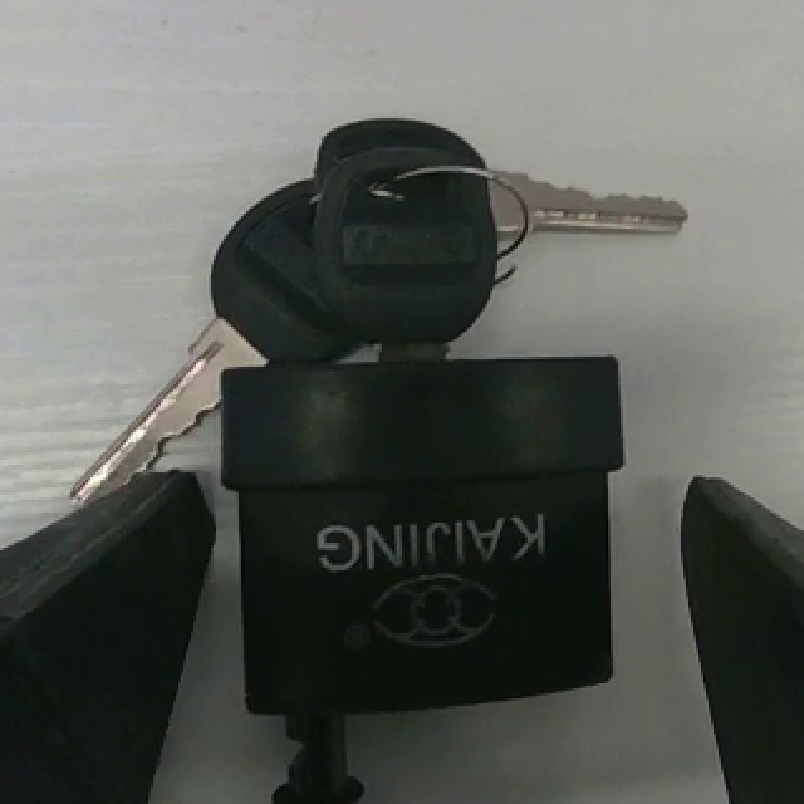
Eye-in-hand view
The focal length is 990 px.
After turning this image a quarter turn counterclockwise, is the key at <275, 320> above or below the black padlock? below
If the key at <275, 320> is handed over to where the black padlock sits, which way does it travel in the image, left or right? right
A curtain is raised over the photo from its bottom edge. Which of the key at <275, 320> or the black padlock gets covered first? the black padlock
